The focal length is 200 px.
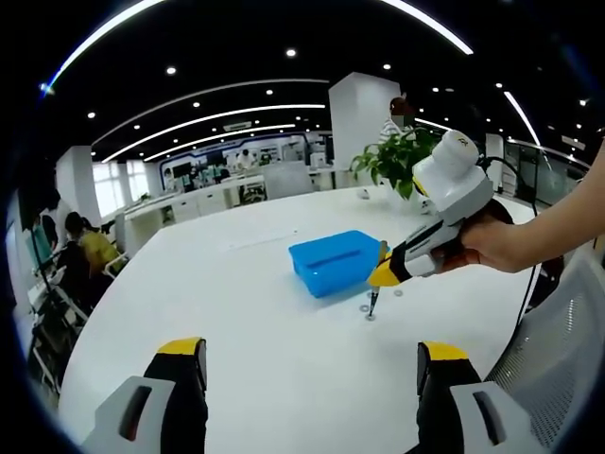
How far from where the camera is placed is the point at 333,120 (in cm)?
329.5

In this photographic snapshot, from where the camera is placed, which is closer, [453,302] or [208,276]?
[453,302]

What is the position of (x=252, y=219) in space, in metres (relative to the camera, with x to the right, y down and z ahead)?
(-0.247, -0.103, 0.788)

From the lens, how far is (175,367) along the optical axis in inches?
2.35

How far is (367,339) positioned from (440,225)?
0.566ft

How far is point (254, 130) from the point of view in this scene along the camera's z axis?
14.580ft

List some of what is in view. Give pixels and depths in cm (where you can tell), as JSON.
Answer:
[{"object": "container", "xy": [336, 261]}, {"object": "potted plant", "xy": [397, 156], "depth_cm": 60.2}]

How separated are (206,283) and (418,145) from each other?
81.3 centimetres

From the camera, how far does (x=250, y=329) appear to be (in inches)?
10.85

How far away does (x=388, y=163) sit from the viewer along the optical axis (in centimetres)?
67.7

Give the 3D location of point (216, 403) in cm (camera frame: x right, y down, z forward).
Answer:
(-11.5, 18.7, 15.9)

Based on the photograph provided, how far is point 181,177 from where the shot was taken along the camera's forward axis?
4165 mm

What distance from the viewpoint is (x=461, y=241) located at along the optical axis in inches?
5.98

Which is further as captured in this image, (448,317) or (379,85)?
(379,85)

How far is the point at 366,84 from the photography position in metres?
2.364

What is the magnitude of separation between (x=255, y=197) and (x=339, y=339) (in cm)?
471.3

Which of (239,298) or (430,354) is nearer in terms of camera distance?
(430,354)

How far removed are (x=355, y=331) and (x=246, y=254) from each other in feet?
1.168
